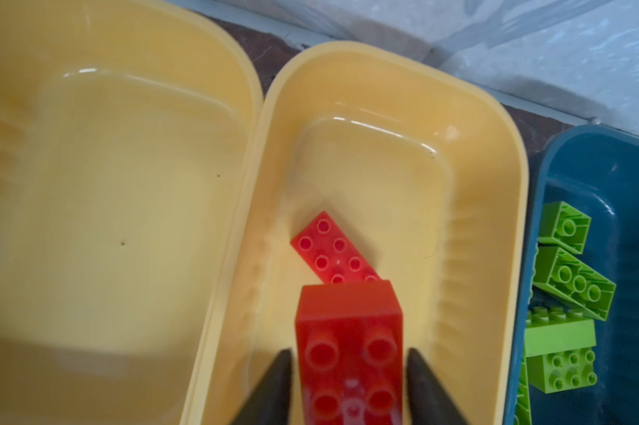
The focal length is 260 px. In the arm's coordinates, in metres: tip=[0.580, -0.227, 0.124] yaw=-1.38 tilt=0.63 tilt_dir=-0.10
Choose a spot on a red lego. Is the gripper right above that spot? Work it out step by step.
Red lego: at (348, 319)
Going straight down, the gripper lands at: (346, 367)
Offset right in the picture ~ -0.003 m
Offset up in the picture ~ 0.020 m
Picture right, in the arm's axes = (cos(yaw), sin(yaw)) = (cos(-1.38), sin(-1.38)) = (0.190, -0.982)
Picture up, in the arm's axes = (-sin(yaw), cos(yaw)) = (0.982, 0.190)
Move = offset right * picture right + offset up * picture up = -0.003 * (0.190, -0.982) + 0.020 * (0.982, 0.190) = (0.019, 0.007) m
Target = tip + move = (0.580, -0.227) + (0.019, 0.007) = (0.599, -0.220) m
Distance to move = sqrt(0.019**2 + 0.007**2) = 0.02025 m
Lined up (within 0.02 m)? 0.02025 >= 0.02, so no
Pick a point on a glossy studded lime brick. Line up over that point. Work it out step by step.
Glossy studded lime brick: at (564, 276)
Going straight down, the gripper lands at: (346, 367)
Offset right in the picture ~ 0.202 m
Offset up in the picture ~ 0.018 m
Picture right, in the arm's axes = (cos(yaw), sin(yaw)) = (cos(-1.38), sin(-1.38)) = (0.190, -0.982)
Picture up, in the arm's axes = (-sin(yaw), cos(yaw)) = (0.982, 0.190)
Move = offset right * picture right + offset up * picture up = 0.202 * (0.190, -0.982) + 0.018 * (0.982, 0.190) = (0.056, -0.195) m
Target = tip + move = (0.580, -0.227) + (0.056, -0.195) = (0.636, -0.422) m
Distance to move = sqrt(0.056**2 + (-0.195)**2) = 0.203 m
Lined up before the move (within 0.02 m)? 0.203 >= 0.02, so no
